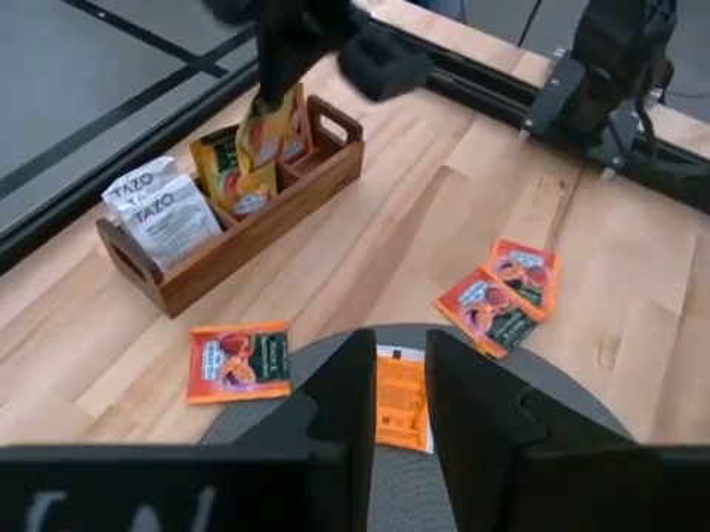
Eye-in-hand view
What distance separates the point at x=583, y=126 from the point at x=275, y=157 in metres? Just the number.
0.359
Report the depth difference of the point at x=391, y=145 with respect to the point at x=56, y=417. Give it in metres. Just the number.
0.208
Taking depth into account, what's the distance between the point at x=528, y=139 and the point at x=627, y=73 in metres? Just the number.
0.130
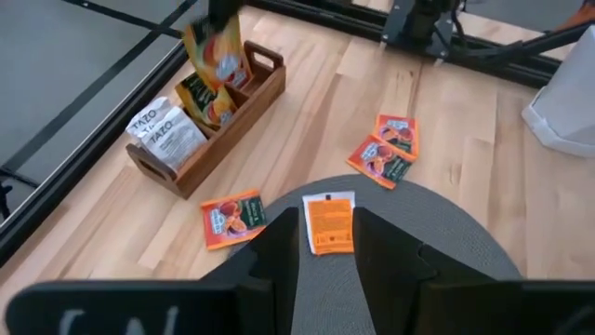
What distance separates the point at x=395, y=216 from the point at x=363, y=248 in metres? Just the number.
0.322
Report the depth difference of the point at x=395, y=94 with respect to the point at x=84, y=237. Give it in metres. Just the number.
0.154
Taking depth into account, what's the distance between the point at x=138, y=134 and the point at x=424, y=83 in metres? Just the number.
0.460
